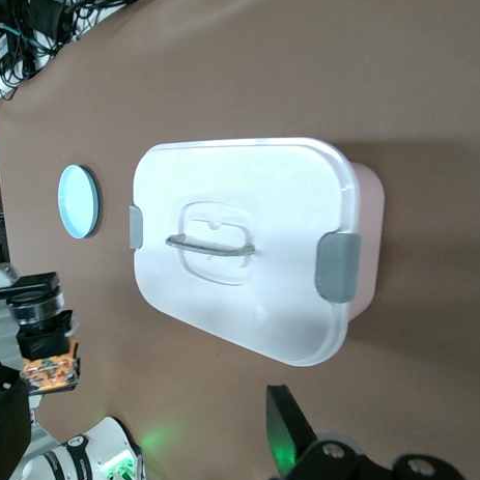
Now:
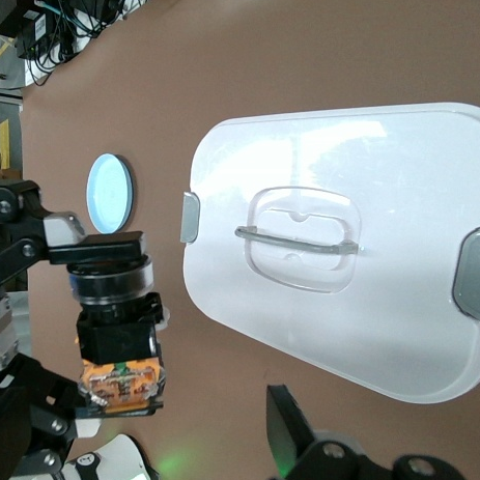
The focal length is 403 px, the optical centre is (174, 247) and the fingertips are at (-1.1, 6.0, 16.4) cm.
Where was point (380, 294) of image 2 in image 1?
[271, 285]
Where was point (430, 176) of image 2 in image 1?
[295, 194]
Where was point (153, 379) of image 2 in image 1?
[69, 367]
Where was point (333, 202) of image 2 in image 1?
[236, 213]
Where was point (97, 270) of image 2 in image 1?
[25, 302]
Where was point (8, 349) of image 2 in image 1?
out of view
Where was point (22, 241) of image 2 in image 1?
out of view
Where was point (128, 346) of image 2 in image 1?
[49, 347]
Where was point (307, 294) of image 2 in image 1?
[224, 287]
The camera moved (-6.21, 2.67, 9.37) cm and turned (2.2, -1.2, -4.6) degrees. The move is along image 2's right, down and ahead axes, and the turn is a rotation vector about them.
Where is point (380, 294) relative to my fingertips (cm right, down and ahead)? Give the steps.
Match in image 1: (271, 285)
Lens distortion: small
With the camera's turn undone = (271, 285) rotated by (-2.2, 1.2, 4.6) degrees = (276, 309)
Shift in x = 276 - 380 = -104 px
Pixels from centre = 276 - 174 = 102 px
Depth = (focal length · move right - pixels from centre · move ahead) / shift = (403 · (-6.21) - 102 · 9.37) / (-104) = (-2502.63 - 955.74) / (-104) = -3458.37 / (-104) = 33.3 cm
Right of the camera ≈ 17.2 cm
Down from the camera ≈ 4.0 cm
From the fingertips = (right, down, depth) - fingertips = (17.2, 4.0, 33.3) - (-1.1, 6.0, 16.4) = (18.3, -2.0, 16.9) cm
Would the fingertips close on that exact spot? no
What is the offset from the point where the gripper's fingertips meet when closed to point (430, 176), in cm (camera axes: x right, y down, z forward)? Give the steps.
Match in image 1: (295, 194)
Lens distortion: small
With the camera's turn undone = (295, 194) rotated by (-2.2, 1.2, 4.6) degrees = (307, 220)
Shift in x = 307 - 430 = -123 px
Pixels from centre = 307 - 174 = 133 px
Depth = (focal length · move right - pixels from centre · move ahead) / shift = (403 · (-6.21) - 133 · 9.37) / (-123) = (-2502.63 - 1246.21) / (-123) = -3748.84 / (-123) = 30.5 cm
Right of the camera ≈ 19.6 cm
Down from the camera ≈ -5.4 cm
From the fingertips = (right, down, depth) - fingertips = (19.6, -5.4, 30.5) - (-1.1, 6.0, 16.4) = (20.7, -11.4, 14.1) cm
Would the fingertips close on that exact spot? no
